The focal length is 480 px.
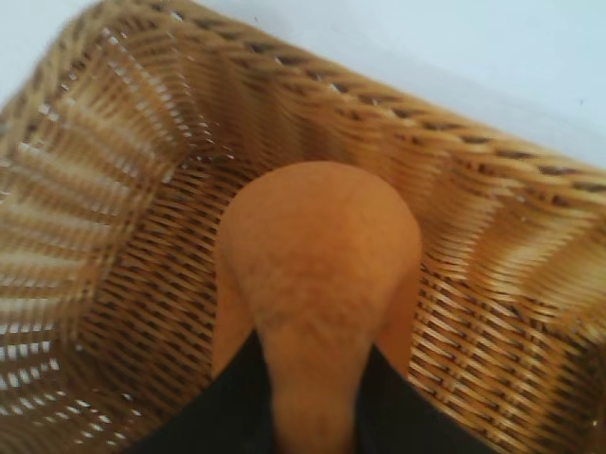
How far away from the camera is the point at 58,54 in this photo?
8.52 inches

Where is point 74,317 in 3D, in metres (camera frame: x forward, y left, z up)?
(0.269, 0.127, -0.056)

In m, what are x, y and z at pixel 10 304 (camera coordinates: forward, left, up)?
(0.247, 0.148, -0.044)

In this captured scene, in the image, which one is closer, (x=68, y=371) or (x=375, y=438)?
(x=375, y=438)

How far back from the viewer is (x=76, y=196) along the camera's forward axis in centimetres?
25.0

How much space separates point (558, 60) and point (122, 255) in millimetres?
258

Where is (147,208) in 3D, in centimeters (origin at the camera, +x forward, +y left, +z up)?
(28.3, 9.2, 0.5)

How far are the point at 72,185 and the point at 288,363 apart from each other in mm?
202

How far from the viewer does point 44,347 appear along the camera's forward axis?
0.258 metres

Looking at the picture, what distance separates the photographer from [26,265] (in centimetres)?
24.5

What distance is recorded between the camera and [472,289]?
237mm

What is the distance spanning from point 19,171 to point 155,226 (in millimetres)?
77

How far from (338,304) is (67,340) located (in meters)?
0.229

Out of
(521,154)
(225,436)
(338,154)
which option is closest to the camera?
(225,436)

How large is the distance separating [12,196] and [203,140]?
0.099 meters

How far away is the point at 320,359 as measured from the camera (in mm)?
83

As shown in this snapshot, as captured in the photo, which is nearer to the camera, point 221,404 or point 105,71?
point 221,404

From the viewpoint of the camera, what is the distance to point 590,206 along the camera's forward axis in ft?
0.534

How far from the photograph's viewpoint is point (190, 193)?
28.1 centimetres

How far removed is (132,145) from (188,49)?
0.072 metres

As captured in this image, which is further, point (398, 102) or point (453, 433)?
point (398, 102)

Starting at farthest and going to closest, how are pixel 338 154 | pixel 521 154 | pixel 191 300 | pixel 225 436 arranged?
1. pixel 191 300
2. pixel 338 154
3. pixel 521 154
4. pixel 225 436

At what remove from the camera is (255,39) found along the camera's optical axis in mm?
198
